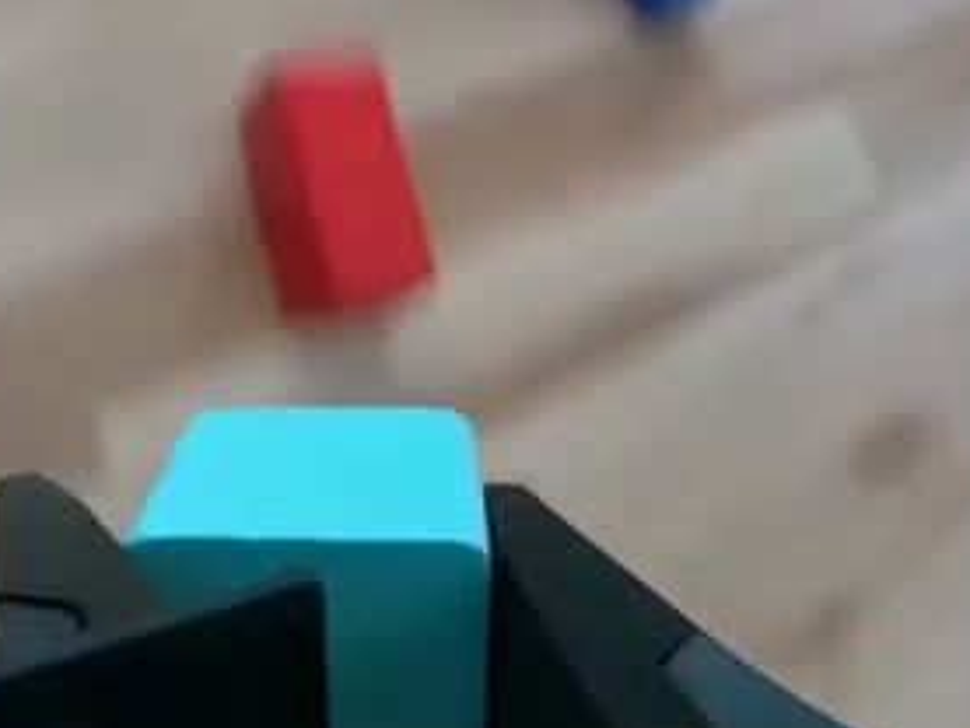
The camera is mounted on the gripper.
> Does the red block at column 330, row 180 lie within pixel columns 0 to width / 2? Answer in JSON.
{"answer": "yes"}
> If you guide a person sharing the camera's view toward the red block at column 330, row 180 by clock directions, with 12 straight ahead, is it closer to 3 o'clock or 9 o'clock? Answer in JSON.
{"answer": "9 o'clock"}
